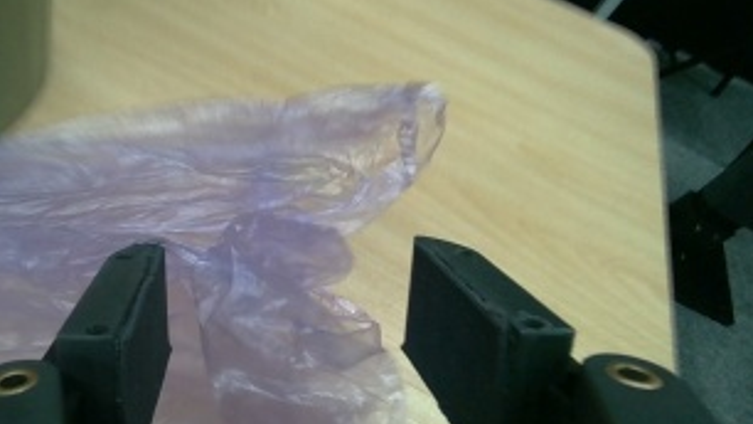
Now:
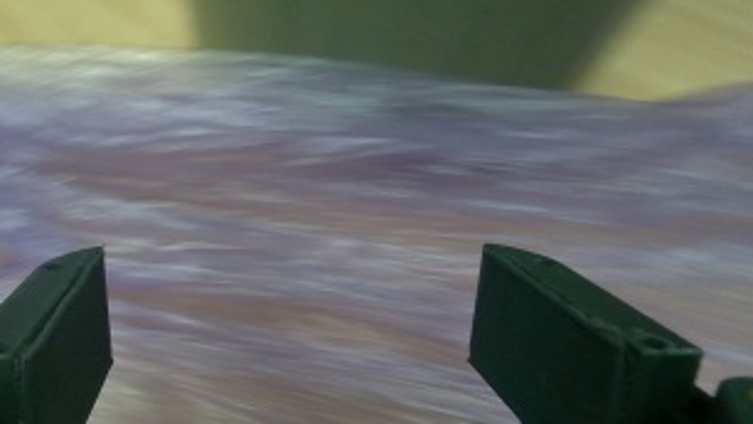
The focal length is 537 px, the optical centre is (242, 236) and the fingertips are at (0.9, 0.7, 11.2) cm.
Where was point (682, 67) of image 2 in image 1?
[122, 74]
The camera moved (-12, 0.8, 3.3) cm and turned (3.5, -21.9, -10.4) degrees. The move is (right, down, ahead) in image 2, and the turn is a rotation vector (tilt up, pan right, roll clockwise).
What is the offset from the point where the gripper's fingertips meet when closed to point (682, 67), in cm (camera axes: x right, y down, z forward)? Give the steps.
In image 1: (122, 74)
Lens distortion: small
Without the rotation = (122, 74) rotated by (-3.5, 21.9, 10.4) degrees = (357, 110)
Disparity in x = 357 - 682 = -325 px
Pixels from centre = 357 - 242 = 115 px
Depth = (focal length * move right - pixels from centre * move ahead) / disparity = (537 * (-12) - 115 * 3.3) / (-325) = (-6444 - 379.5) / (-325) = -6823.5 / (-325) = 21.0 cm
Right of the camera ~ 17.4 cm
Down from the camera ~ -6.7 cm
From the fingertips = (right, down, depth) - fingertips = (17.4, -6.7, 21.0) - (0.9, 0.7, 11.2) = (16.5, -7.4, 9.8) cm
Would closing now pinch that exact spot? no
